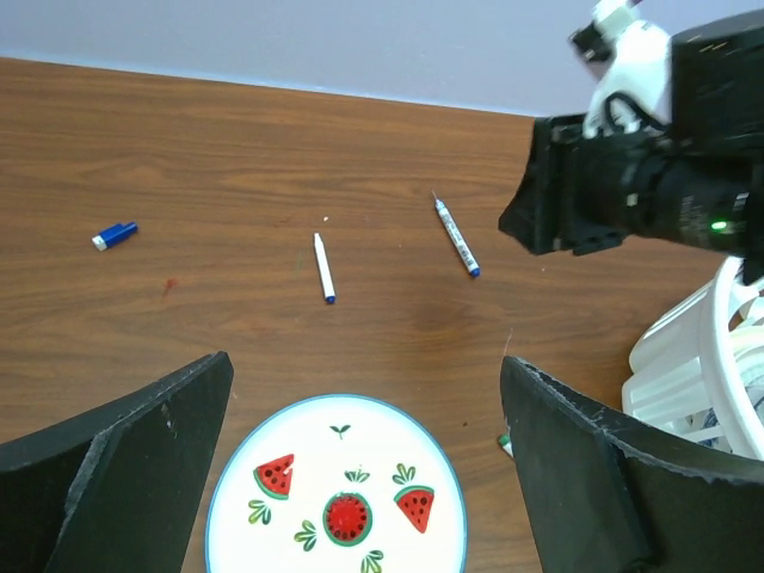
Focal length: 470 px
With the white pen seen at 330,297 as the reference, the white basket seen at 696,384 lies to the right in the picture.
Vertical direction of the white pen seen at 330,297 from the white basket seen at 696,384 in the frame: up
